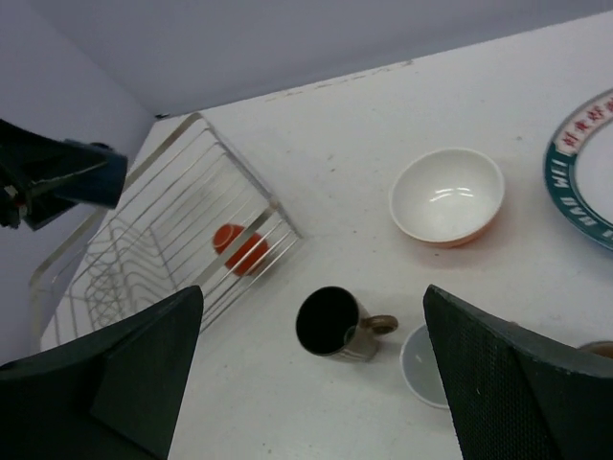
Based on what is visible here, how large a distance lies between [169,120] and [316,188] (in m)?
0.54

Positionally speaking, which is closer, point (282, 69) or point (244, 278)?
point (244, 278)

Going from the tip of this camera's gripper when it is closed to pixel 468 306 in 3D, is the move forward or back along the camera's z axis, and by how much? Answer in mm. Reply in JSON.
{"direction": "back", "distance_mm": 35}

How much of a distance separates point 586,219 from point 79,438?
1.246 feet

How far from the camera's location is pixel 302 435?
1.308 feet

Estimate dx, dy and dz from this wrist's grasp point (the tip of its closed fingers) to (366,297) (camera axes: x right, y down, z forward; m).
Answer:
(0.062, 0.054, 0.289)

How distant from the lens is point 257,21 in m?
0.64

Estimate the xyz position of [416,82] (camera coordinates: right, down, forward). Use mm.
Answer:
(153, -230, 562)

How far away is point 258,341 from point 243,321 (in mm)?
41

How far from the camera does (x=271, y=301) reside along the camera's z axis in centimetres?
50.2

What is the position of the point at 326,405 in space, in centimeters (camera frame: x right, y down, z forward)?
(1.3, 18.1, 40.1)

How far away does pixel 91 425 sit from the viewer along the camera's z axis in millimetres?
77

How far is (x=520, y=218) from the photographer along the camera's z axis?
0.40 meters

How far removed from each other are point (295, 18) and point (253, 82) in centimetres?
18.9

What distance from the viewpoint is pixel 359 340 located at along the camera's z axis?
34.0cm

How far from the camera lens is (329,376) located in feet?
1.36

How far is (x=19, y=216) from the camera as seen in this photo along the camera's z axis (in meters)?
0.36

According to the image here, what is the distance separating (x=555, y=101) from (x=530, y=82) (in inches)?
1.77

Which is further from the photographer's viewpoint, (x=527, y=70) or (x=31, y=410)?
(x=527, y=70)

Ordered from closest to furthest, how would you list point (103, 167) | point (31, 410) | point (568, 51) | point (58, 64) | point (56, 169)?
point (31, 410), point (56, 169), point (103, 167), point (568, 51), point (58, 64)

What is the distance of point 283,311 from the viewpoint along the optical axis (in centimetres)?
48.5

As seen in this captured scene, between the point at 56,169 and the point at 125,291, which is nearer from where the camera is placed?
the point at 56,169

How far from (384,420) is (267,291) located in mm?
222

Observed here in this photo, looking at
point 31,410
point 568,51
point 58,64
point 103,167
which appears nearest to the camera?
point 31,410

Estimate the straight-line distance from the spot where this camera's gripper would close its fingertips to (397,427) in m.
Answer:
0.28

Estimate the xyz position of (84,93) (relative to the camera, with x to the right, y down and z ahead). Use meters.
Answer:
(-0.517, -0.321, 0.839)

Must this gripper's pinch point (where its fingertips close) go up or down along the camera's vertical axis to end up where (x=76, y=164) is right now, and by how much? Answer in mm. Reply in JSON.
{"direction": "up", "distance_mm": 88}
